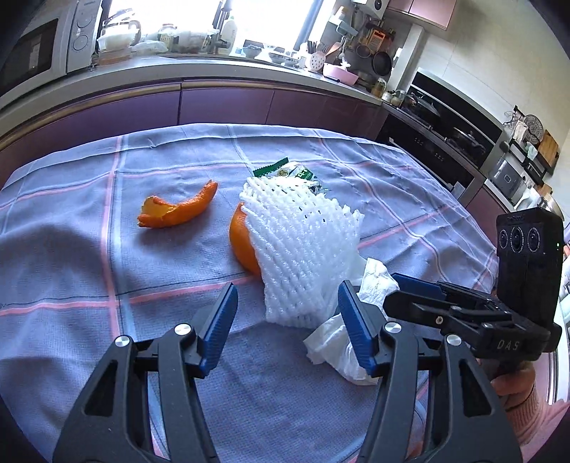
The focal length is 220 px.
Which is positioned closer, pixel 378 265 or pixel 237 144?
pixel 378 265

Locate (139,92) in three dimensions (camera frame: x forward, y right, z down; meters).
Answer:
(0.353, -0.351, -0.327)

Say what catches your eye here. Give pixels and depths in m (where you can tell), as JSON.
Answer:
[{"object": "crumpled white tissue", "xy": [338, 342], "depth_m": 0.127}, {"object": "checked blue cloth", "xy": [89, 249]}, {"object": "white foam fruit net", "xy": [303, 246]}, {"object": "green snack wrapper", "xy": [292, 173], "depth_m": 0.247}]

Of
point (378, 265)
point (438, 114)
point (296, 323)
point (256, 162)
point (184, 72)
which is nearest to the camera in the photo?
point (296, 323)

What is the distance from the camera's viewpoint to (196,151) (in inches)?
10.02

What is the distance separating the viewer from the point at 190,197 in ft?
0.659

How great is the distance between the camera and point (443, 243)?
27.9 centimetres

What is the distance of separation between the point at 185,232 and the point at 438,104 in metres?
2.024

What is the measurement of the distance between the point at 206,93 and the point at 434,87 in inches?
72.98

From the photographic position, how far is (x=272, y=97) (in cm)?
67.5

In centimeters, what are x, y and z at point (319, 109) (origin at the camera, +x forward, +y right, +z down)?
(90.6, 14.5, -55.9)

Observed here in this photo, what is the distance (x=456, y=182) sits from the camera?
3.822 ft

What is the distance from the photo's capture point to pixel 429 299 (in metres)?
0.120

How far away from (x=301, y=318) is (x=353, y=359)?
0.149 feet

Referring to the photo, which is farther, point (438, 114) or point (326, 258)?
point (438, 114)

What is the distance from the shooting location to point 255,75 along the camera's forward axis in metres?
0.560

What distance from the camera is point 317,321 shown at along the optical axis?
140 mm

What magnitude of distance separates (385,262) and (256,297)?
14.7cm
